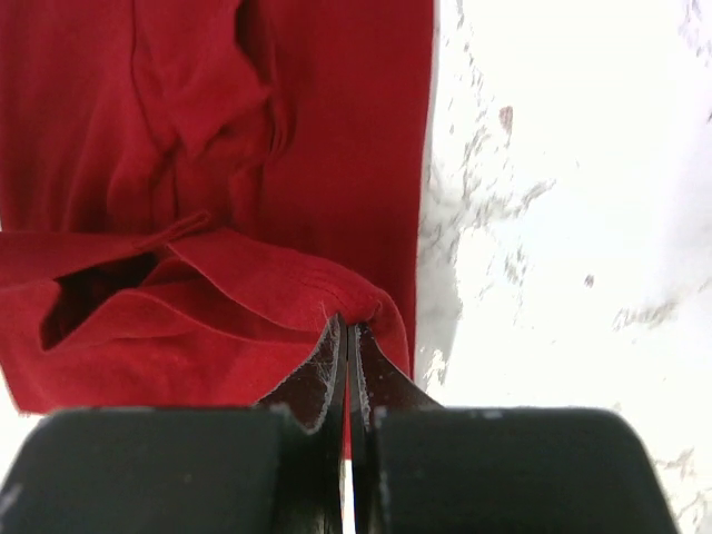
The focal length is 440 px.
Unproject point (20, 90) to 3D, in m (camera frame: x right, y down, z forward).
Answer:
(-0.178, -0.095, 0.230)

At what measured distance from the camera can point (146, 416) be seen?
0.034 metres

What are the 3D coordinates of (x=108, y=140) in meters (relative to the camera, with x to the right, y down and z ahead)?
(-0.129, -0.067, 0.227)

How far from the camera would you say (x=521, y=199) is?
222mm

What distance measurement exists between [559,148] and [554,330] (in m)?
0.097

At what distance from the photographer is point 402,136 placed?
0.698 ft

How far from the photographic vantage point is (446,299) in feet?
0.792

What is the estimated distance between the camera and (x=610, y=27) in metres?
0.198

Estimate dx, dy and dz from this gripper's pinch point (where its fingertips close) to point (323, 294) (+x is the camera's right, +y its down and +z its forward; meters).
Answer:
(-0.009, -0.012, 0.003)

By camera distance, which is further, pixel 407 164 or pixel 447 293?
pixel 447 293

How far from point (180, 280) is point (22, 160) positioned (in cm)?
13.0

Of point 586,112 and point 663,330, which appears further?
point 663,330

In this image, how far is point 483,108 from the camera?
8.42 inches

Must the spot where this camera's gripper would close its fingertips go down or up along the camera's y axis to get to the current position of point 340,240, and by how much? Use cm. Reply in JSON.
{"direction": "up", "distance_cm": 3.5}

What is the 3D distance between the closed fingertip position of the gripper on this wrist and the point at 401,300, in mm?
84

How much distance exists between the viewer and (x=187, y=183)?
0.229 meters

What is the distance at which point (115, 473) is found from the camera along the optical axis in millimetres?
31

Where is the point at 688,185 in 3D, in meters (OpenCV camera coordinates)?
(0.163, -0.040, 0.210)

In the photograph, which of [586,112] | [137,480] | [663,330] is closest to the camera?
[137,480]

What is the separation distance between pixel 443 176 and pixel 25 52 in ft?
0.750

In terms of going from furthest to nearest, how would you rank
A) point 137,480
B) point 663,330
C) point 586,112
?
point 663,330, point 586,112, point 137,480

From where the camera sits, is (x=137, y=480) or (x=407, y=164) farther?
(x=407, y=164)

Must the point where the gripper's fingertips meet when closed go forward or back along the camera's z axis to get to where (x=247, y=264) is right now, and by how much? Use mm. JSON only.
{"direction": "forward", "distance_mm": 21}

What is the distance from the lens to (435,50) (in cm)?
21.0

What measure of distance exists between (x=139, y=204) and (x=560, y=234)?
223 millimetres

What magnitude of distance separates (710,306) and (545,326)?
3.21 inches

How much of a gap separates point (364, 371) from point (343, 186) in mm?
137
